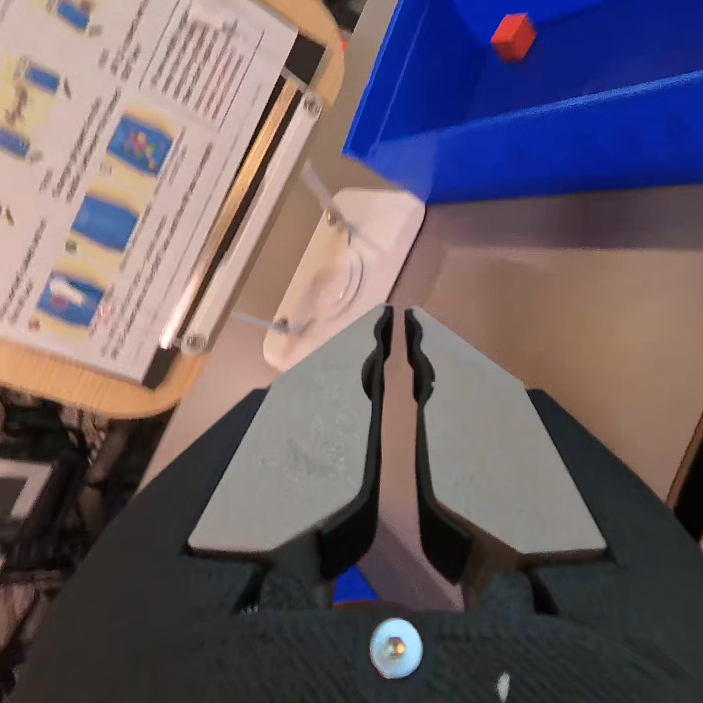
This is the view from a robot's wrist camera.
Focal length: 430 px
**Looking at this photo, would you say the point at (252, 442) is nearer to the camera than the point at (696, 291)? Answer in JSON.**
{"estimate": true}

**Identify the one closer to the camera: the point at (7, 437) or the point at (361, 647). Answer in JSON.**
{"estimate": "point at (361, 647)"}

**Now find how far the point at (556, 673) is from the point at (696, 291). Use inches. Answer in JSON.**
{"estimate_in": 10.7}

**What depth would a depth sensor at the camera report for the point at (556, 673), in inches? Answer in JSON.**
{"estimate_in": 1.8}

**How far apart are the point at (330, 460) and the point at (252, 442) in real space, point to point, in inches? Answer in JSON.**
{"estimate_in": 0.6}

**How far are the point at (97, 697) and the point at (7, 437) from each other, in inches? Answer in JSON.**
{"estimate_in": 90.8}

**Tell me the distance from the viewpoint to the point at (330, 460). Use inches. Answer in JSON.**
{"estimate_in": 3.1}

